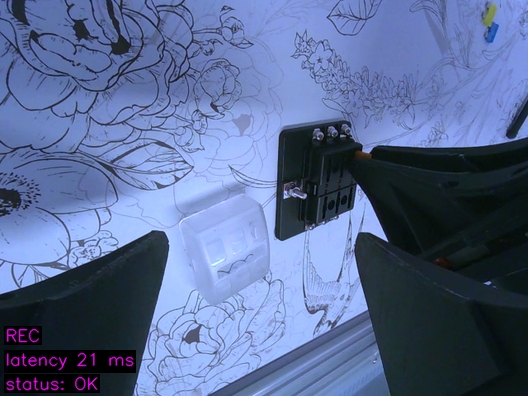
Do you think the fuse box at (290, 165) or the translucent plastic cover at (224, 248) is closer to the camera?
the translucent plastic cover

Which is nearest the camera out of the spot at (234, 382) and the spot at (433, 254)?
the spot at (433, 254)

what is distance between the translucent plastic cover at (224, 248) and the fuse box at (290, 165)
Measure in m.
~0.076 meters

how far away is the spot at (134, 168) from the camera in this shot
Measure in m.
~0.164 meters

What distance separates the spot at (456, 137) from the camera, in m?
~0.402 meters

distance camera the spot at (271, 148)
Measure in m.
~0.216 meters

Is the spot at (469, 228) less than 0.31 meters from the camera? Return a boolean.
true

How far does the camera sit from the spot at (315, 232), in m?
~0.281 meters

